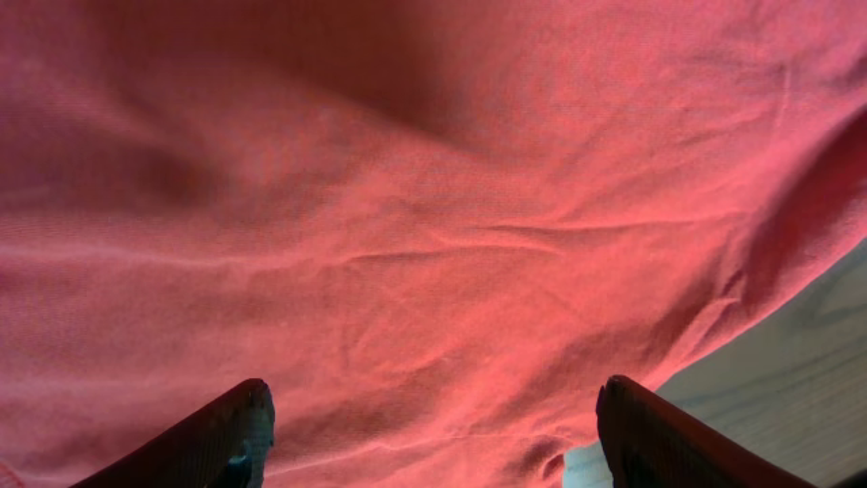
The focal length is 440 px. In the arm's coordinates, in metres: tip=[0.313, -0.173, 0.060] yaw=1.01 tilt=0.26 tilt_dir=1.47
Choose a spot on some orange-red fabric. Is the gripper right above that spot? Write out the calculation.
Orange-red fabric: pixel (426, 209)
Going straight down, the gripper lands at: (388, 273)
Error right in the picture ≈ 0.013 m
Error up in the picture ≈ 0.024 m
Picture right, in the arm's axes = (cos(yaw), sin(yaw)) = (cos(1.01), sin(1.01)) = (0.532, 0.847)
Picture up, in the arm's axes = (-sin(yaw), cos(yaw)) = (-0.847, 0.532)
Move = error right × picture right + error up × picture up = 0.013 × (0.532, 0.847) + 0.024 × (-0.847, 0.532) = (-0.013, 0.024) m
New position = tip + move = (0.313, -0.173) + (-0.013, 0.024) = (0.300, -0.149) m
Distance to move = √((-0.013)² + 0.024²) = 0.027 m
Lined up (within 0.02 m)? 0.027 ≥ 0.02, so no
